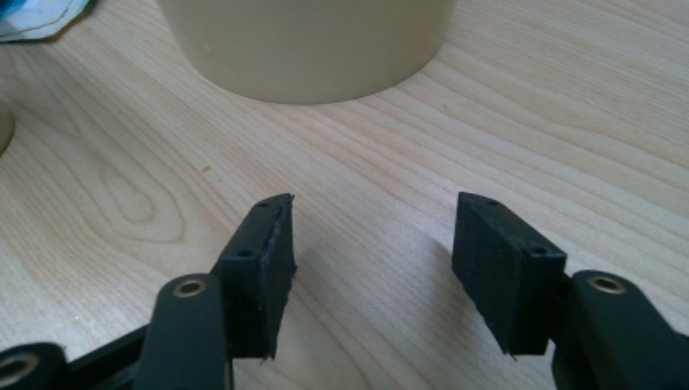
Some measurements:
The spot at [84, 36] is 0.0 in above the table.
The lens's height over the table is 4.1 in.
